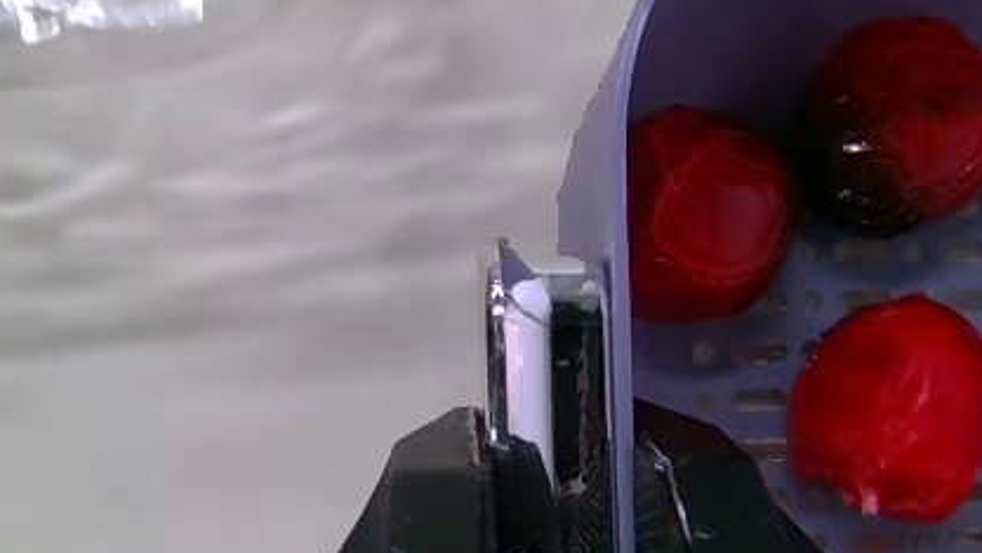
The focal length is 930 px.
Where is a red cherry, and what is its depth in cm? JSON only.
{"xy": [898, 389], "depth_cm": 11.3}
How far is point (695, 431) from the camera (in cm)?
8.0
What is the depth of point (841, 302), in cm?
13.0
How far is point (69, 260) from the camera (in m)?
0.140
